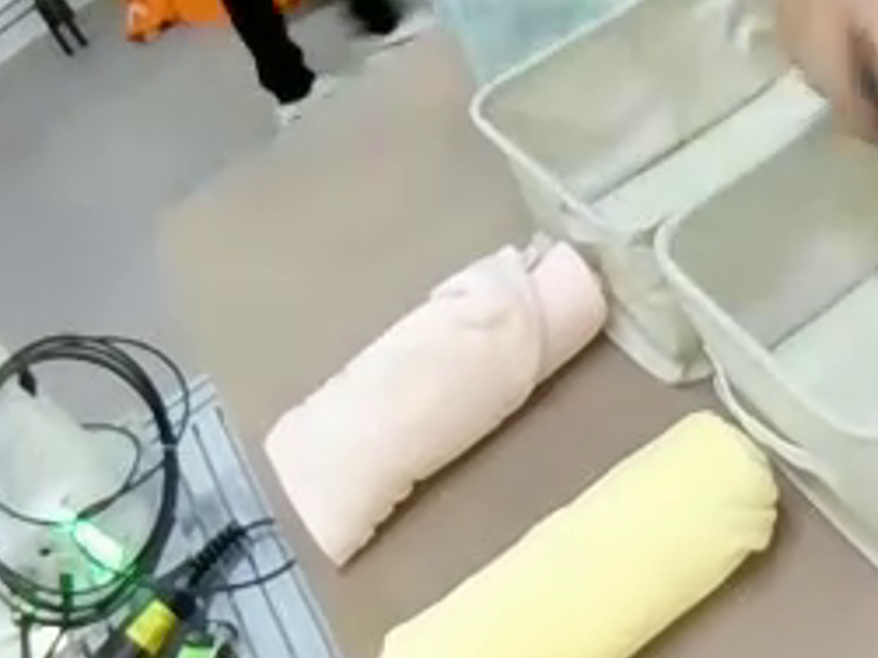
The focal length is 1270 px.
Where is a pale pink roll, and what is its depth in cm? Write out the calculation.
Location: (449, 372)
Opposite edges: (296, 505), (576, 256)
Span in the image = √((576 - 296)² + (505 - 256)²) = 375 px
Real span ≈ 24.2 cm
Depth = focal length × real span / span in the image = 1270 × 24.2 / 375 = 82.0 cm
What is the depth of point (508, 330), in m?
0.796
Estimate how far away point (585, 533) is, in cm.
65.5
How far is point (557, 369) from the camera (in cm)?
85.2
